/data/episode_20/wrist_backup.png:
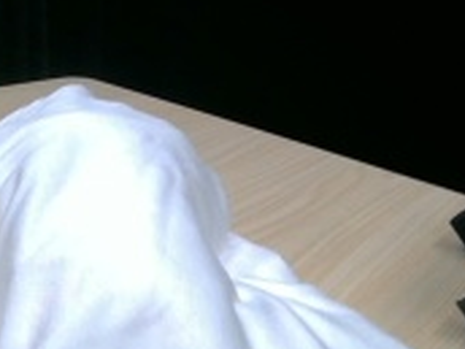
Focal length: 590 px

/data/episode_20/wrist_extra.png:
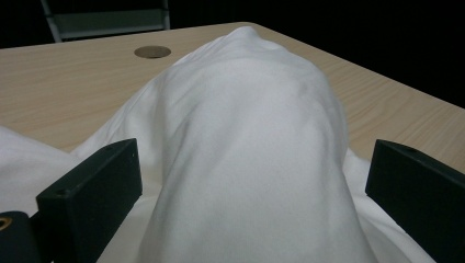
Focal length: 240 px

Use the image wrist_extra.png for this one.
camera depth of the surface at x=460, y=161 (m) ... 0.206
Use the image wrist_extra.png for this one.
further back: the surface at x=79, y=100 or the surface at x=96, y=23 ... surface at x=96, y=23
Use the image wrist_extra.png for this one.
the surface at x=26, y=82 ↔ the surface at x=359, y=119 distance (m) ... 0.344
